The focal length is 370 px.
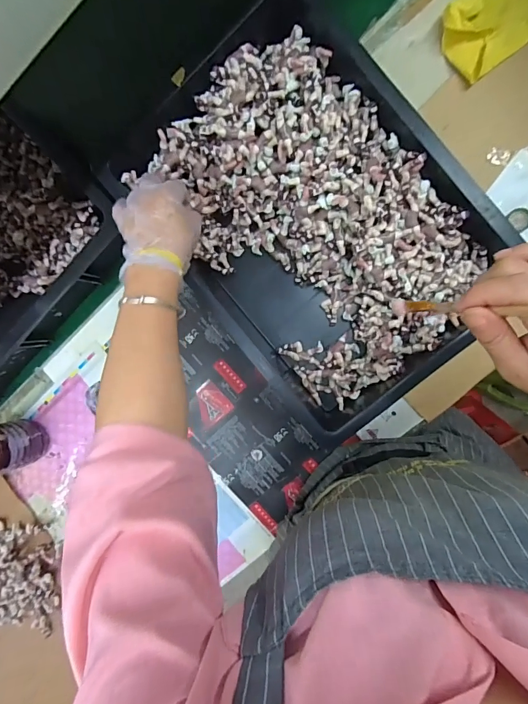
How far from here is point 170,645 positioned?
197 mm

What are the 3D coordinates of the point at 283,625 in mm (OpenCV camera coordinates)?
(11, 153, 204)

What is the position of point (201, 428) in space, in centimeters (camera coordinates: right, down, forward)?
(-9.3, 11.4, 56.0)

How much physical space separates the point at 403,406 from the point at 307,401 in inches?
5.36

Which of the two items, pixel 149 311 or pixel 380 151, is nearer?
pixel 149 311

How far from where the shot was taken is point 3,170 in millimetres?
558

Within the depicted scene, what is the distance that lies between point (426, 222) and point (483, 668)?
413mm

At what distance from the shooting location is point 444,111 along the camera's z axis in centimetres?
50.2

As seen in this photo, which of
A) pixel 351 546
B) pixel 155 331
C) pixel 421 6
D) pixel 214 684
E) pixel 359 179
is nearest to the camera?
pixel 214 684

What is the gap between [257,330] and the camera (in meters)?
0.543

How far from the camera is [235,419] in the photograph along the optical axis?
1.823ft

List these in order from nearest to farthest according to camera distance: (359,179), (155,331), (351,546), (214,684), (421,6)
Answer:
1. (214,684)
2. (351,546)
3. (155,331)
4. (359,179)
5. (421,6)

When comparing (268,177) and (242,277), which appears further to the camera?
(242,277)

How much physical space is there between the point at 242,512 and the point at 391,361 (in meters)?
0.316

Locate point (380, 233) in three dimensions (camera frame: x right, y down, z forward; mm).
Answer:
(137, -139, 441)

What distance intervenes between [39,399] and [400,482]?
547 mm

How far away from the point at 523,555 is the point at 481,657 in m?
0.064

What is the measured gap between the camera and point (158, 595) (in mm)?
218

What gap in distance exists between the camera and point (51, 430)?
592 millimetres

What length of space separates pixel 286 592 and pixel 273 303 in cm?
37.8

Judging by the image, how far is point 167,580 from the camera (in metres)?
0.224

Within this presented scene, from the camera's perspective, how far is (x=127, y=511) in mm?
244
